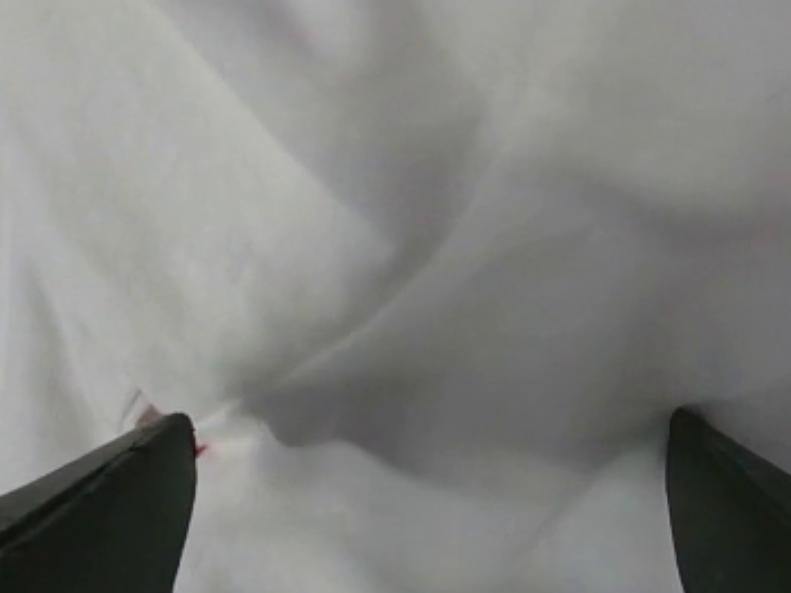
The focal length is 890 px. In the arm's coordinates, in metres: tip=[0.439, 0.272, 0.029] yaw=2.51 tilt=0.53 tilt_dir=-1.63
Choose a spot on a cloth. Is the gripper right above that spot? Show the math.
Cloth: pixel (423, 142)
Spot straight below the gripper: (450, 402)
Offset right in the image ≈ -0.003 m
Offset up in the image ≈ 0.047 m
Image right, in the arm's axes = (cos(yaw), sin(yaw)) = (cos(2.51), sin(2.51)) = (-0.807, 0.590)
Image up, in the arm's axes = (-sin(yaw), cos(yaw)) = (-0.590, -0.807)
Move = offset right · image right + offset up · image up = -0.003 · (-0.807, 0.590) + 0.047 · (-0.590, -0.807) = (-0.025, -0.040) m
Target = tip + move = (0.439, 0.272) + (-0.025, -0.040) = (0.414, 0.232) m
Distance to move = √((-0.025)² + (-0.040)²) = 0.047 m
Lined up (within 0.02 m)? 0.047 ≥ 0.02, so no
